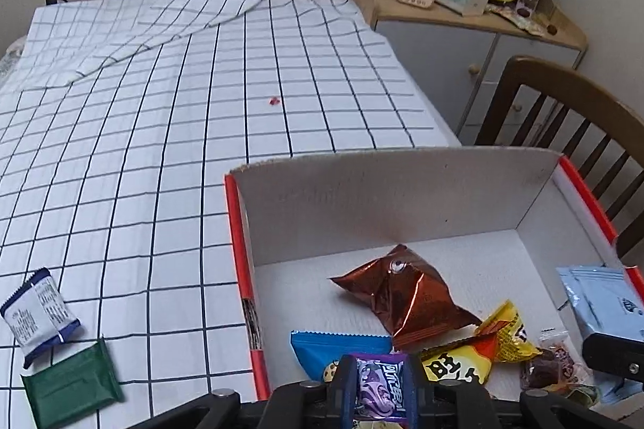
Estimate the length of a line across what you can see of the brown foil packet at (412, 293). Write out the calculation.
Actual size ≈ 5.9 cm
Edge pixels: (381, 322), (437, 271)
Apparent size = √((437 − 381)² + (322 − 271)²) = 76 px
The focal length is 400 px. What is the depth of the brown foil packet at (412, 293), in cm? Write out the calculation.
Depth = focal length × actual size / apparent size = 400 × 5.9 / 76 = 31.1 cm
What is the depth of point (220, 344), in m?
0.28
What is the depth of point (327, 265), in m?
0.34
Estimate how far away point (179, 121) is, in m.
0.41
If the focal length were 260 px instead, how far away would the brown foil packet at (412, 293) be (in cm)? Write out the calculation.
Depth = focal length × actual size / apparent size = 260 × 5.9 / 76 = 20.2 cm
